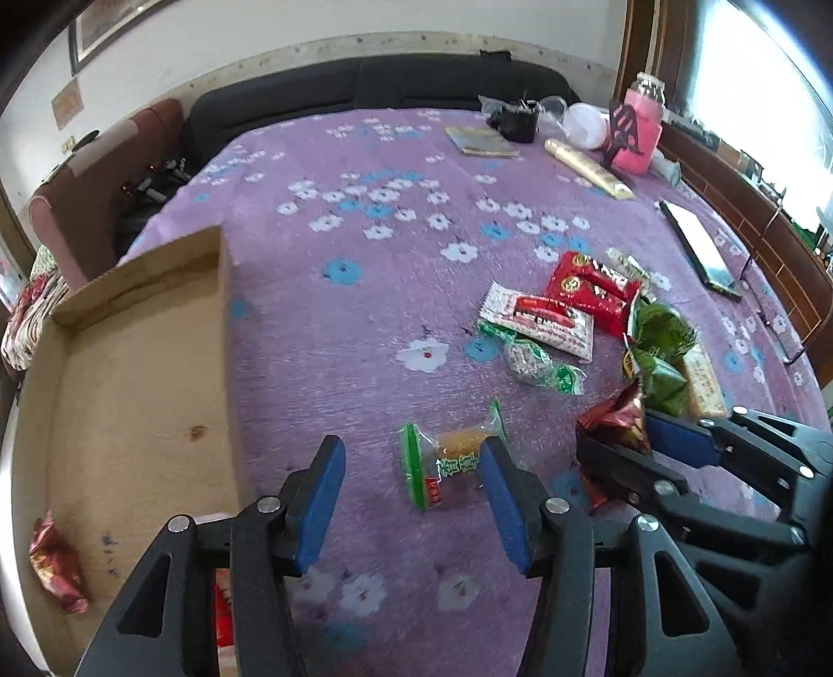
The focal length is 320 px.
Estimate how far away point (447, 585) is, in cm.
11.0
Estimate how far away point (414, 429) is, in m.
0.143
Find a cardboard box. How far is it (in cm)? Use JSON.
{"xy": [154, 412], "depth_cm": 14.3}
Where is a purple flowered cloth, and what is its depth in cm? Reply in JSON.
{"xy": [371, 238], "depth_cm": 23.1}
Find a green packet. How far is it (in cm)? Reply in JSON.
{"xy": [530, 363], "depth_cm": 15.3}
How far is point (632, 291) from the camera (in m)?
0.190
